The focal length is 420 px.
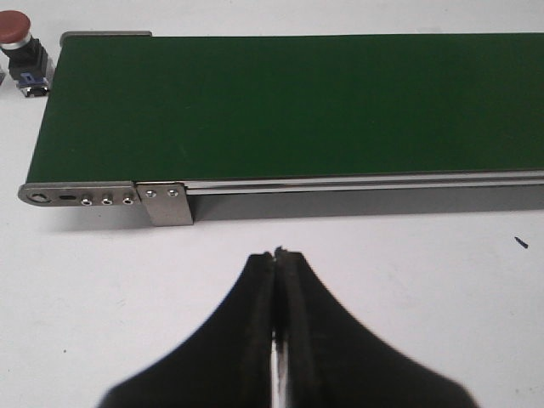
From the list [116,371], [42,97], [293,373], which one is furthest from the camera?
[42,97]

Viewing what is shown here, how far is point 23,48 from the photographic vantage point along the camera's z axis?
1.252 feet

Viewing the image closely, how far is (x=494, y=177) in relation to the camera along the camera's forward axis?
1.068 ft

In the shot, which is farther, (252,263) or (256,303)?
(252,263)

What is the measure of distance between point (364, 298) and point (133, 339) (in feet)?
0.60

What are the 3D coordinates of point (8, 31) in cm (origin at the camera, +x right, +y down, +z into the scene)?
(-22.9, -13.5, 36.6)

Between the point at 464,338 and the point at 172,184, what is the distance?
0.832ft

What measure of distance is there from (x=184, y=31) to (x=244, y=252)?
27.8 cm

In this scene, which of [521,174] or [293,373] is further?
[521,174]

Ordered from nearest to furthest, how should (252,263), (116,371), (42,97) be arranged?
(252,263), (116,371), (42,97)

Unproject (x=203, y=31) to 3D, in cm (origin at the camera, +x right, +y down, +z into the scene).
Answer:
(-8.0, -18.0, 48.6)

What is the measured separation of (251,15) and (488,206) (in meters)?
0.34

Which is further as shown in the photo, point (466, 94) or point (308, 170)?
point (466, 94)

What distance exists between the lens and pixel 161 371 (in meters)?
0.06

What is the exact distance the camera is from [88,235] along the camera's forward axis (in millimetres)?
357

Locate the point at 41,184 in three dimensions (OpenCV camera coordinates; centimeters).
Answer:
(-16.3, -0.1, 29.8)

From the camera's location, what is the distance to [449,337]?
32.9 cm

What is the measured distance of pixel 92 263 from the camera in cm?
34.4

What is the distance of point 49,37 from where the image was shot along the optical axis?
1.541ft

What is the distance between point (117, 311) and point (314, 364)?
0.30 meters

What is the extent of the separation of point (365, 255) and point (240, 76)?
7.40 inches

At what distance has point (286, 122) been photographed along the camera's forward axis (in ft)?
1.11

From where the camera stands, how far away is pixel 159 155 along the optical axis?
31.7 centimetres
